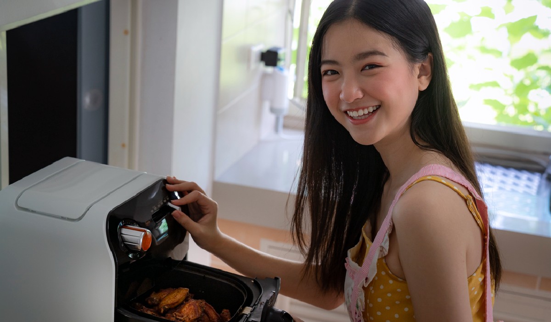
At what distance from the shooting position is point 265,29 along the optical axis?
2.19 meters

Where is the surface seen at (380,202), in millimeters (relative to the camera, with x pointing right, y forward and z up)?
(229, 1224, -89)

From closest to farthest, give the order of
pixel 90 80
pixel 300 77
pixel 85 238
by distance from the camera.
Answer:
pixel 85 238
pixel 90 80
pixel 300 77

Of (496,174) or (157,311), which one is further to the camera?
(496,174)

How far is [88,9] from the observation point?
1.26 metres

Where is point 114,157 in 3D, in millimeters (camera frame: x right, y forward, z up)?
(-411, 1434, 9)

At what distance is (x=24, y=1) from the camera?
0.93m

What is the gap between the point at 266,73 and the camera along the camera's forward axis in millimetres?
2248

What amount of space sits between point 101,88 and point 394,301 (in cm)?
84

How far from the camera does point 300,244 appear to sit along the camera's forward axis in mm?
1279

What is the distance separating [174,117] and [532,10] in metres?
1.45

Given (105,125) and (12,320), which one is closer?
(12,320)

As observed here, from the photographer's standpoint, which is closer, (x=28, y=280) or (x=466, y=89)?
(x=28, y=280)

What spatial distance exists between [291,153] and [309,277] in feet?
3.13

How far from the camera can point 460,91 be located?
225 cm

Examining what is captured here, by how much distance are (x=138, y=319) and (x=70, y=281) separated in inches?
4.4

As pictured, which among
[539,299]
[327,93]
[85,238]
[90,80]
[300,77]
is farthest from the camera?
[300,77]

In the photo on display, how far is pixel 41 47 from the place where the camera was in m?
1.18

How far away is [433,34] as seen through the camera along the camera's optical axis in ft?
3.36

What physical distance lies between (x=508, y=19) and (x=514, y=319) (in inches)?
43.8

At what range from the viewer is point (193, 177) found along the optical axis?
5.41 ft

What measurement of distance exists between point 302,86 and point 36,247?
140 cm

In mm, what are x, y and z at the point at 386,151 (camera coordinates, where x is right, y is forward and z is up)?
(225, 1143, 20)
